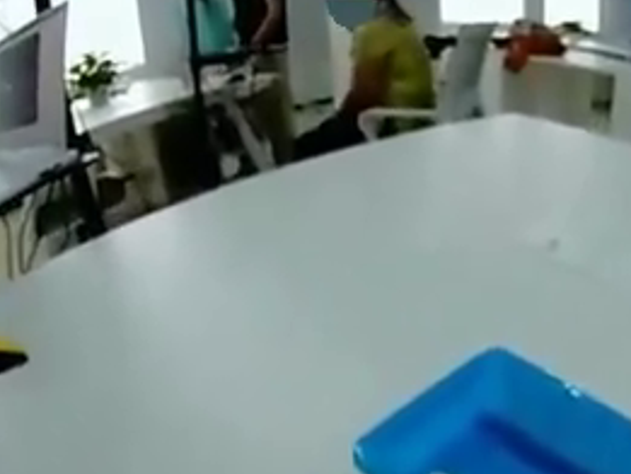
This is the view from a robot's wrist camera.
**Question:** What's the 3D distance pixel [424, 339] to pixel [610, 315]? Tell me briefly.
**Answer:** Somewhere around 17.2 cm.

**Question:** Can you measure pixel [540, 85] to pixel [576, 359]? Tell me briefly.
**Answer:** 311.4 cm

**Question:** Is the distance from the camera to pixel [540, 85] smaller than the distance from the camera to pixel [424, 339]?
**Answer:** Nope

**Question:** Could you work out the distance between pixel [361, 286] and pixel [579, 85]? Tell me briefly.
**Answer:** ~351.3 cm

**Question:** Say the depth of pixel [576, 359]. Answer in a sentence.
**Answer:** It's 34.7 cm away.

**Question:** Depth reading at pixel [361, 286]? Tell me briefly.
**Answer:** Approximately 47.6 cm.

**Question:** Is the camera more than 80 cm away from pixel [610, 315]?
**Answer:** Nope

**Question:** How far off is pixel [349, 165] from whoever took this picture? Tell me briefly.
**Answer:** Around 82.1 cm.

